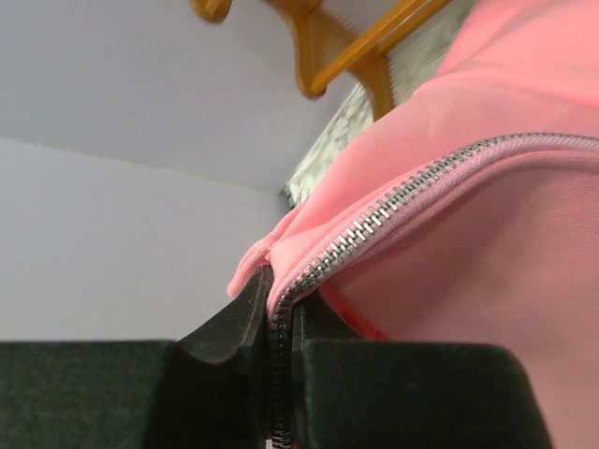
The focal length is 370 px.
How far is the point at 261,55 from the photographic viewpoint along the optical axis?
1.772 ft

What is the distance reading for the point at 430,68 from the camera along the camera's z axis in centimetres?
49.8

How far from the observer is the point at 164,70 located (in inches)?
20.34

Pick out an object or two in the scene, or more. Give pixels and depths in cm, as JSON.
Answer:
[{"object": "metal zipper teeth", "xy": [402, 192], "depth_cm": 10.4}]

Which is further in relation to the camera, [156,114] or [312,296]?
[156,114]

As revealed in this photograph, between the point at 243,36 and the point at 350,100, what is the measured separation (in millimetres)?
211

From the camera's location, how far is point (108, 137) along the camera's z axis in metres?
0.576

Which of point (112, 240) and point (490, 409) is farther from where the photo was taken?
point (112, 240)

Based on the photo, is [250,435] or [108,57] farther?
[108,57]

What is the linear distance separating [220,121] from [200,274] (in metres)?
0.256

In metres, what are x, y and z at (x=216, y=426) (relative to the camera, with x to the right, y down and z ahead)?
(-0.012, 0.028, 0.052)

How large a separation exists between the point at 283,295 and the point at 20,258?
0.477 meters

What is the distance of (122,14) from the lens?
1.467ft

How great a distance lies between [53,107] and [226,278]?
349 mm

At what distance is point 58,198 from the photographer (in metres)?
0.511

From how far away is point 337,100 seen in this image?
64.6 centimetres

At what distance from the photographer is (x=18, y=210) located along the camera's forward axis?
1.540 feet

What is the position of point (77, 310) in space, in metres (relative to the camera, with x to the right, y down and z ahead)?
(-0.271, 0.098, 0.437)
